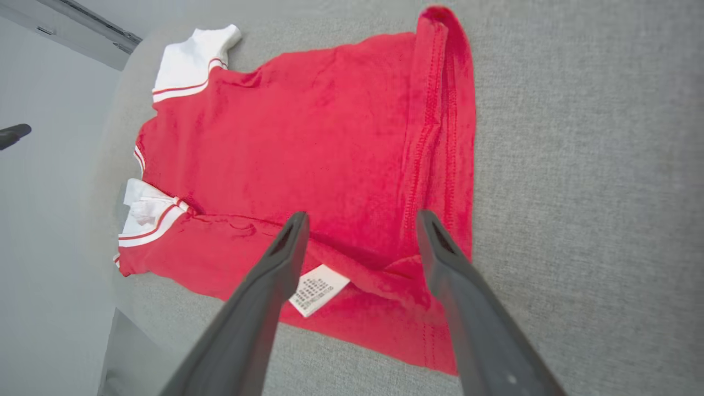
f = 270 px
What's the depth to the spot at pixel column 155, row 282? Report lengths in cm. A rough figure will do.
33 centimetres
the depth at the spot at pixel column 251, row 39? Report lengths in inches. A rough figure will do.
12 inches
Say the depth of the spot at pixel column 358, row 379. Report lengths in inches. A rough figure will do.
7 inches
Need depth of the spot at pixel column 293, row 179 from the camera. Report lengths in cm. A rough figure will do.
23 centimetres
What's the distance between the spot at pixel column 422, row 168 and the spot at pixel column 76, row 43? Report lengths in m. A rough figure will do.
1.21 metres
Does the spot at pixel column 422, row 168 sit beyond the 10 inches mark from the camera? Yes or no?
no
